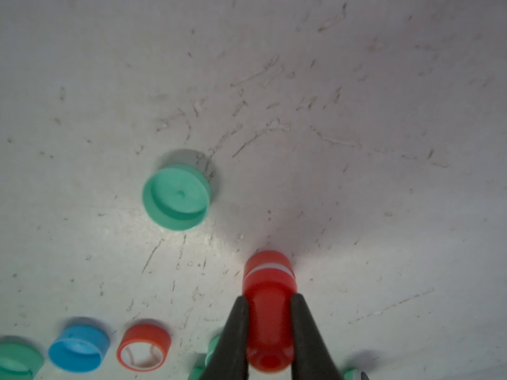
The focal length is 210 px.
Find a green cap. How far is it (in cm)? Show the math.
Position in the image: (177, 189)
Edges: (153, 219), (202, 176)
Size in the image = √((202 - 153)² + (219 - 176)²) = 65 px
Real size ≈ 2.8 cm
Distance from the camera = focal length · real size / size in the image = 210 · 2.8 / 65 = 9.0 cm
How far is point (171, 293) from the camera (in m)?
0.11
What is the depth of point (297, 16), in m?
0.07
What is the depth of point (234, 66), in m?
0.08
